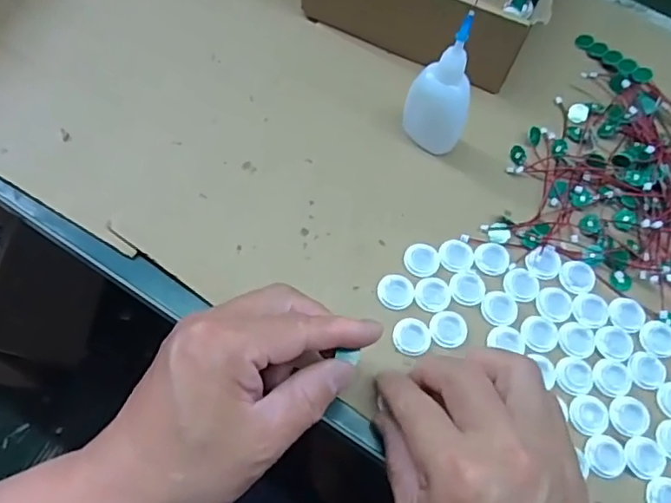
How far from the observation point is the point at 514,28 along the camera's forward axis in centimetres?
41.4

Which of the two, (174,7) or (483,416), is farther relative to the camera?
(174,7)

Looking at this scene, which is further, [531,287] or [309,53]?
[309,53]

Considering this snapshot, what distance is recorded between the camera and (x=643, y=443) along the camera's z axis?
1.092 feet

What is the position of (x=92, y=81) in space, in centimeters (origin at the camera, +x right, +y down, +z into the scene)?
(-17.7, -12.4, 42.2)

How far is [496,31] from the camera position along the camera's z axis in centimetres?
41.8

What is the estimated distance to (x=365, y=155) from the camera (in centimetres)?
41.5

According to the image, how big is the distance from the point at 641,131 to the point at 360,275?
0.798ft

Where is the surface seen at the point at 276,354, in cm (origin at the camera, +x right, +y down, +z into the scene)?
(-2.8, 4.9, 27.5)

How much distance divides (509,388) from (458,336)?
0.232ft

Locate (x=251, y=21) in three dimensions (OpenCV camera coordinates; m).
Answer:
(-0.066, -0.181, 0.457)

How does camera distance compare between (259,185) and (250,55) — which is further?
(250,55)

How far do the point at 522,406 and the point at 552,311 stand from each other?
106mm

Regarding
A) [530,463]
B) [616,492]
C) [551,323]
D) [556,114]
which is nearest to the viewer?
[530,463]

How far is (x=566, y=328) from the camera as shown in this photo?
14.28 inches

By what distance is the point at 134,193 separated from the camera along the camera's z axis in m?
0.38

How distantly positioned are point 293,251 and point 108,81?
0.634ft

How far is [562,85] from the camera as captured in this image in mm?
453

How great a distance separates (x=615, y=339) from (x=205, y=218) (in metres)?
0.27

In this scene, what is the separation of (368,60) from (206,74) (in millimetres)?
125

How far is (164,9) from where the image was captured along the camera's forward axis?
18.08 inches

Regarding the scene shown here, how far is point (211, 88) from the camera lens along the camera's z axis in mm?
426

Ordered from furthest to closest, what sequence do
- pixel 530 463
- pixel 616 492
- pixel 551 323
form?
pixel 551 323
pixel 616 492
pixel 530 463
